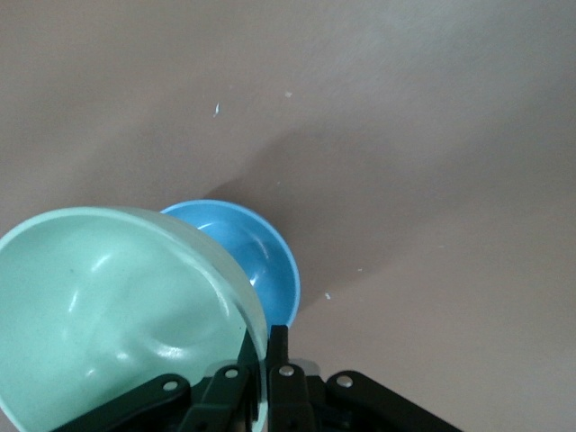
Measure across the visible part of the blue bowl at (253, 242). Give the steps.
Actual span ≈ 11.5 cm
Edges: (200, 200), (297, 308)
Span in pixels = √((297 - 200)² + (308 - 200)²) = 145 px
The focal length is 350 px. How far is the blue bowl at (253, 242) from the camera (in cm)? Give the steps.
Distance from the camera = focal length × actual span / span in pixels = 350 × 11.5 / 145 = 27.8 cm
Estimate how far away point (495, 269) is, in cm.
30.1
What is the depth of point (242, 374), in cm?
11.6
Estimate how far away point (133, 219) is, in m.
0.135
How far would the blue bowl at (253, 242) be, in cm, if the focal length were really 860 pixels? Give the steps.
Distance from the camera = focal length × actual span / span in pixels = 860 × 11.5 / 145 = 68.2 cm
